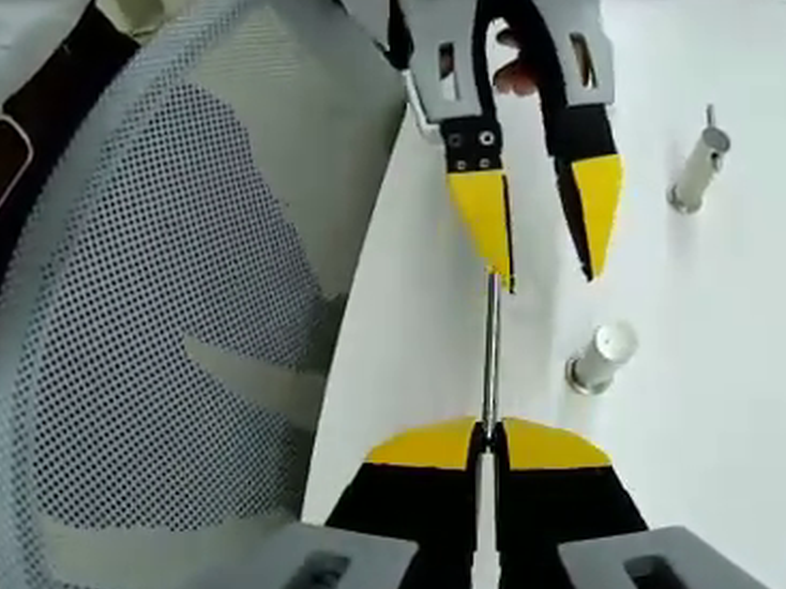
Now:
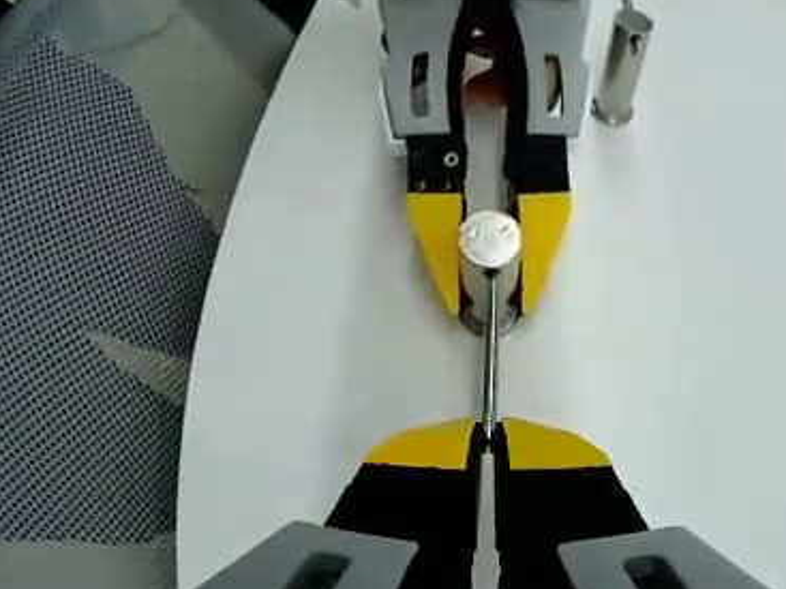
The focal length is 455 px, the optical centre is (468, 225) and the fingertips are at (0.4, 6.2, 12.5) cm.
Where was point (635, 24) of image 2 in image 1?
[716, 144]
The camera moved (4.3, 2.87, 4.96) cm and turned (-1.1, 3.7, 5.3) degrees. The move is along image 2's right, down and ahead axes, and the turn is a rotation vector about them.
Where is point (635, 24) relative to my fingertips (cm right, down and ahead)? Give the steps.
Match in image 1: (716, 144)
Lens distortion: too large to triangulate
Estimated depth ≈ 18.7 cm
Right of the camera ≈ 7.7 cm
Down from the camera ≈ -9.4 cm
Offset = (right, down, depth) - fingertips = (7.7, -9.4, 18.7) - (0.4, 6.2, 12.5) = (7.3, -15.6, 6.2) cm
Between the fingers? no
